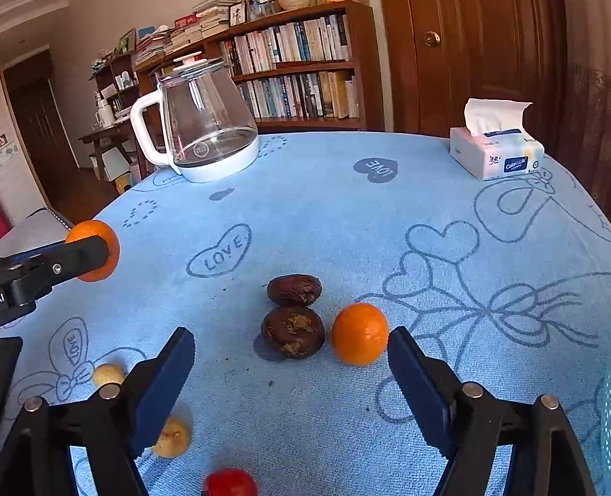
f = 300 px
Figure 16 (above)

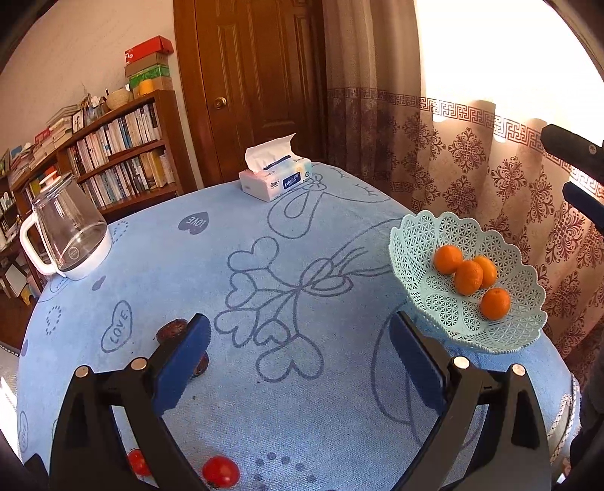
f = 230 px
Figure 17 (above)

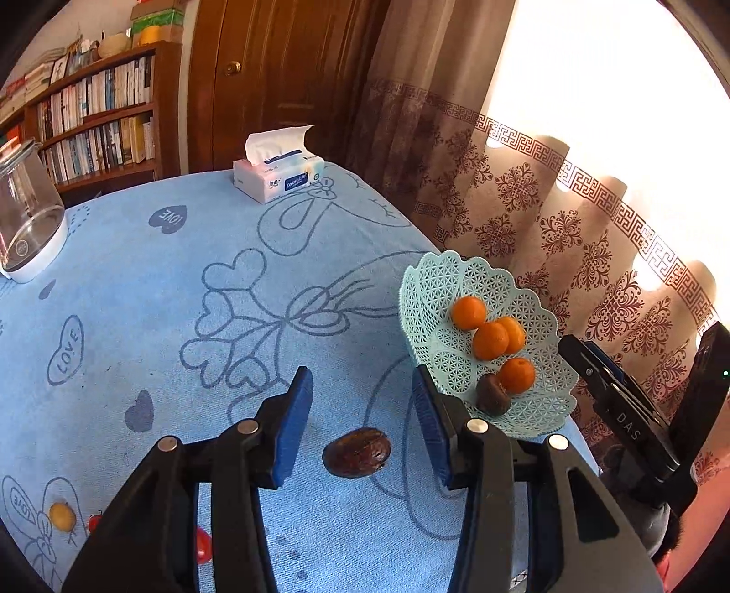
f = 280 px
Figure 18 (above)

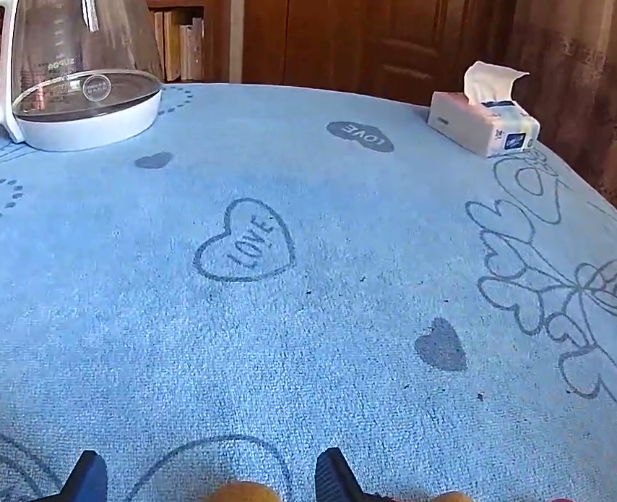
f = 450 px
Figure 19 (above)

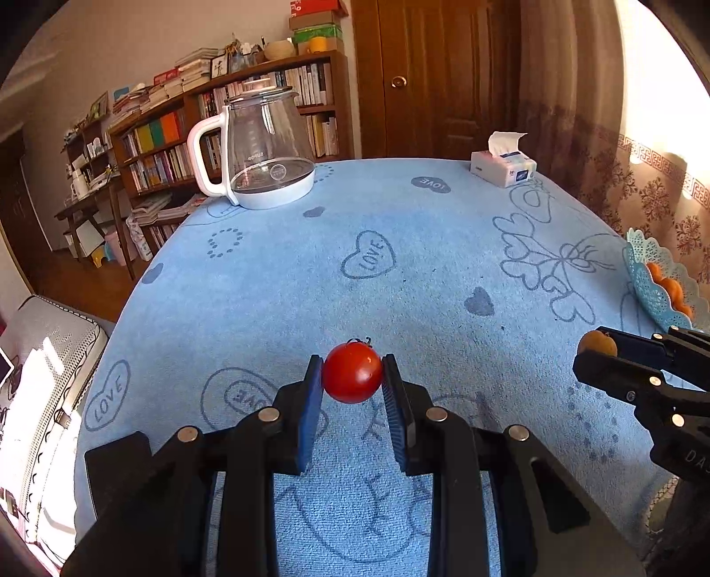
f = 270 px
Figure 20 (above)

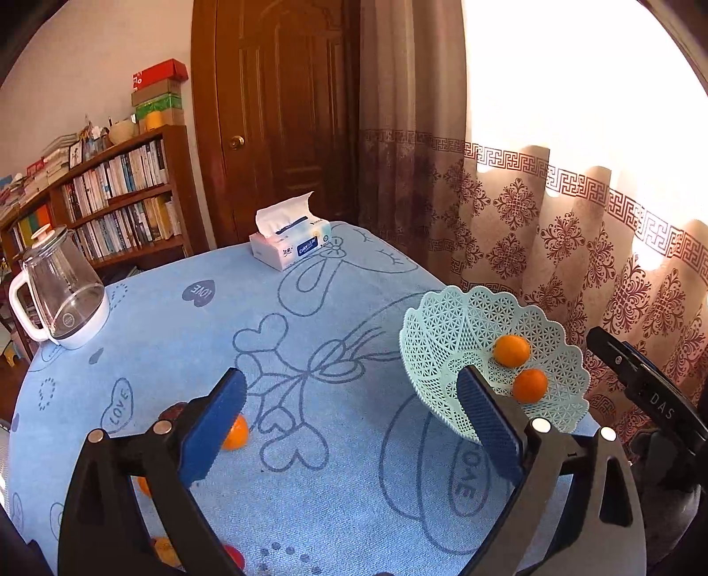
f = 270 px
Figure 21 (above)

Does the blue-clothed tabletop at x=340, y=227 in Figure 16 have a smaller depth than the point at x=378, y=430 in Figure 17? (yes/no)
No
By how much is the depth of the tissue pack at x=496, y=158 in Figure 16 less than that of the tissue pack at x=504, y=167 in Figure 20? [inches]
3.6
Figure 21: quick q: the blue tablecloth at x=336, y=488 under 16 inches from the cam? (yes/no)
Yes
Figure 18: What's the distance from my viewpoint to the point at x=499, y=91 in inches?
20.7
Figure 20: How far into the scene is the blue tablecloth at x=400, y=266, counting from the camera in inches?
11.0
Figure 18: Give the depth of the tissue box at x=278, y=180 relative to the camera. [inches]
15.0
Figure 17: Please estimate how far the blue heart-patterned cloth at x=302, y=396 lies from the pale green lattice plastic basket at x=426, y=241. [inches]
9.6
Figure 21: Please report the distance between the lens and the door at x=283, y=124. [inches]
43.5
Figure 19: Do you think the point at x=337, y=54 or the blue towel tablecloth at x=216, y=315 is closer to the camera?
blue towel tablecloth at x=216, y=315
